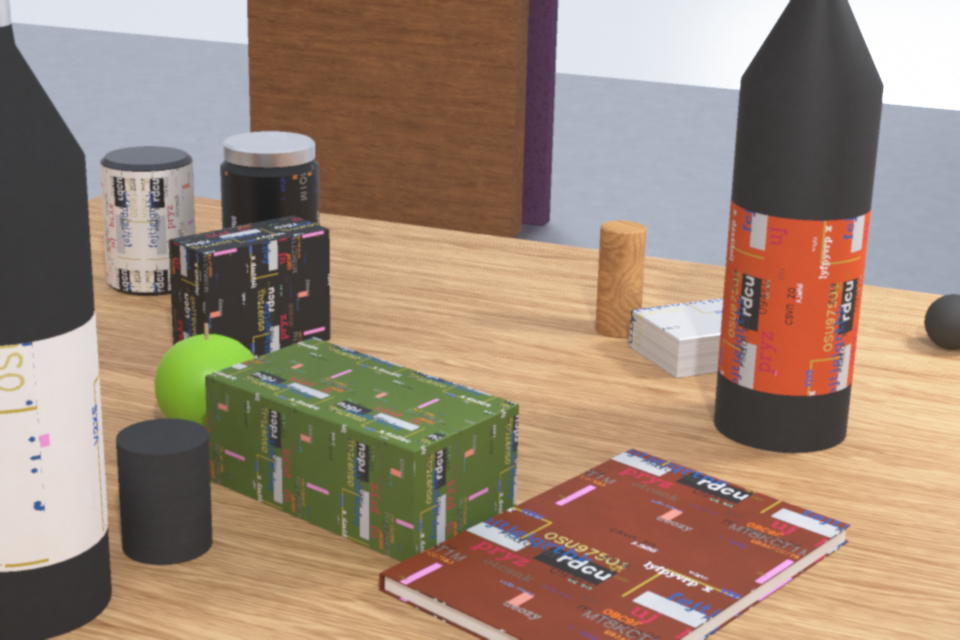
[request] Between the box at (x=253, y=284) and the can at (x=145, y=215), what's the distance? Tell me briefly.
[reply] roughly 17.3 centimeters
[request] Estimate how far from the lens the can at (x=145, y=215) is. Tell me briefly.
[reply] Its depth is about 124.5 centimeters.
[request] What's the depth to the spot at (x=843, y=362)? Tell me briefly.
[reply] The depth is 99.4 centimeters.
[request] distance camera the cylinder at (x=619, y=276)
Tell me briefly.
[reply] 118.5 centimeters.
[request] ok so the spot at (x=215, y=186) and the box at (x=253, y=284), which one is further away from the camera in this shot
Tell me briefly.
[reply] That's the spot at (x=215, y=186).
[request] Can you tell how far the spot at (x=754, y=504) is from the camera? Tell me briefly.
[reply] 90.4 centimeters from the camera.
